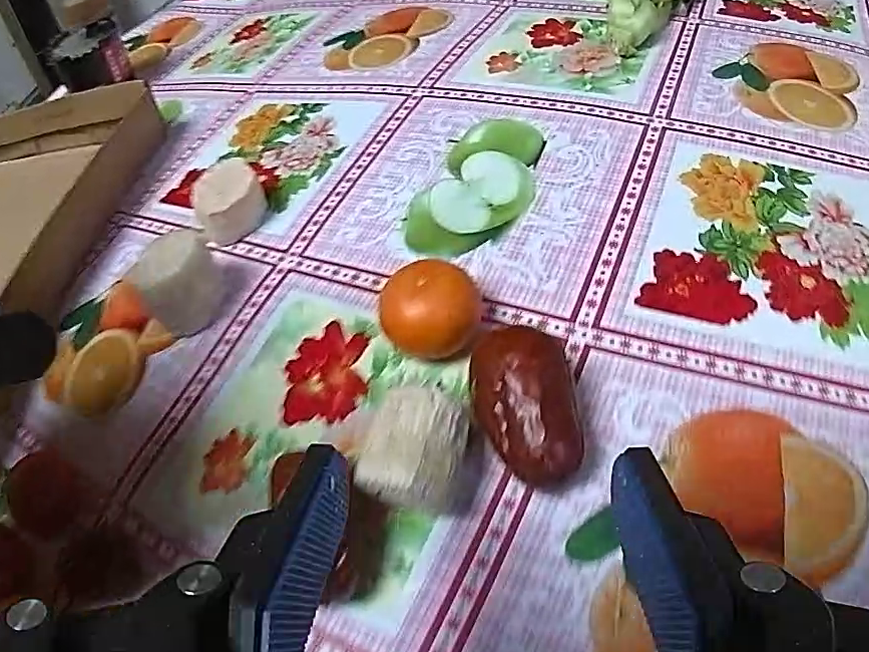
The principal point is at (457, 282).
Give me the signed offset of the pale cut chunk from the camera along each of the axes x right, y down, z forward, in centimeters. -> (-1.6, 3.8, 15.8)
